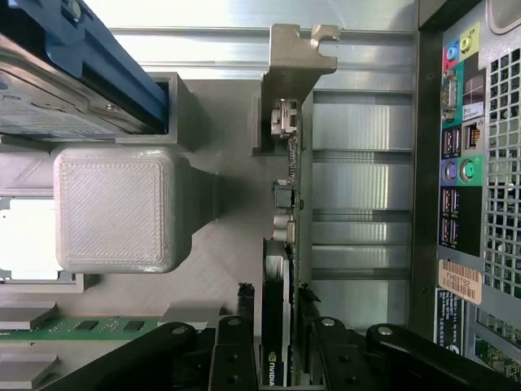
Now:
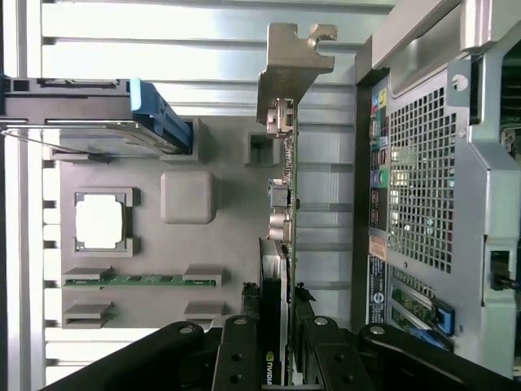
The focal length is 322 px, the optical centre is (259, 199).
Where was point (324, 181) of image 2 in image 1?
[364, 176]
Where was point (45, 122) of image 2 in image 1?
out of view
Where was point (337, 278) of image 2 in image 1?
[384, 320]
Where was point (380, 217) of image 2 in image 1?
[464, 232]
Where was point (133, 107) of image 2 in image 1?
out of view
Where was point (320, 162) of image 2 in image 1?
[358, 149]
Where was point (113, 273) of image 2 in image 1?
[58, 314]
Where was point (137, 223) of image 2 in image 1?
hidden
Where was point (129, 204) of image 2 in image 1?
hidden
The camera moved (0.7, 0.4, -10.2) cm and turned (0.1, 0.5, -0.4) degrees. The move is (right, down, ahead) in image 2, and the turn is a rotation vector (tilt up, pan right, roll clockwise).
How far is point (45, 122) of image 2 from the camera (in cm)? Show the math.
In image 1: out of view, so can't triangulate
Depth ≈ 16.1 cm
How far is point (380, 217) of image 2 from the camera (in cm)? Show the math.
In image 1: (464, 232)
Lens distortion: small
Without the rotation = (464, 232) rotated by (-0.1, -0.5, 0.4) degrees = (460, 234)
Disparity in x = 460 − 380 = 80 px
Pixels from centre = 460 − 259 = 201 px
Depth = (focal length × move right − pixels from centre × move ahead) / disparity = (322 × 0.7 − 201 × (-10.2)) / 80 = (225.4 − (-2050.2)) / 80 = 2275.6 / 80 = 28.4 cm
